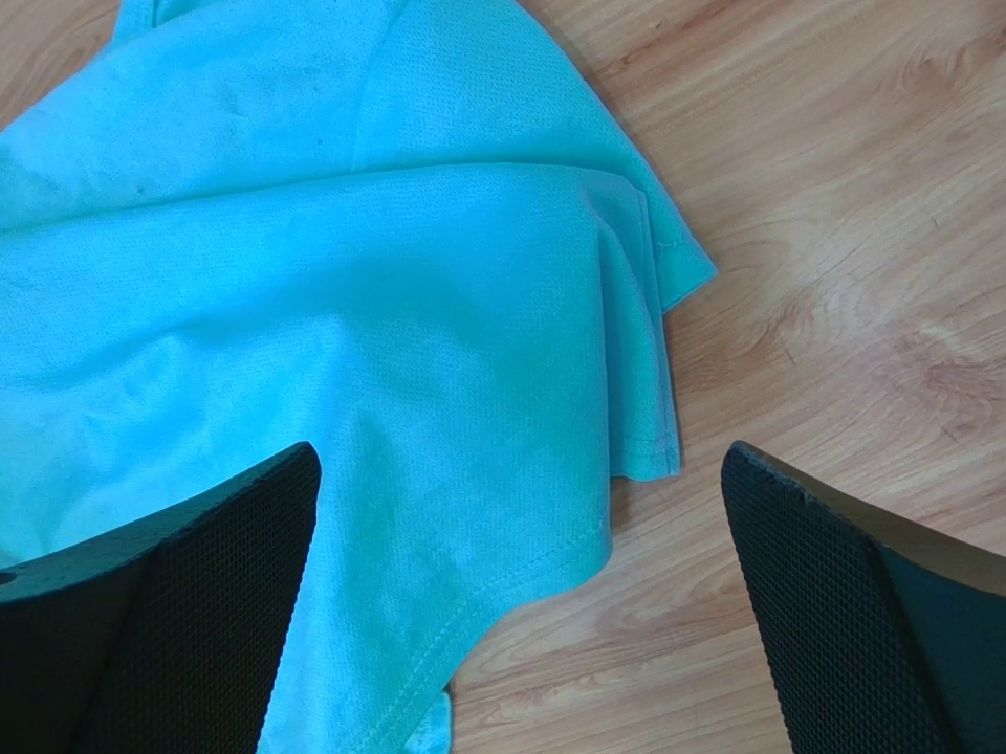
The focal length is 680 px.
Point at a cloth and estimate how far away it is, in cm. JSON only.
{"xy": [319, 231], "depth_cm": 24.9}
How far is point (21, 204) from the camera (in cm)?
28.6
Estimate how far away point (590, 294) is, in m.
0.221
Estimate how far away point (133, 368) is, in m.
0.275
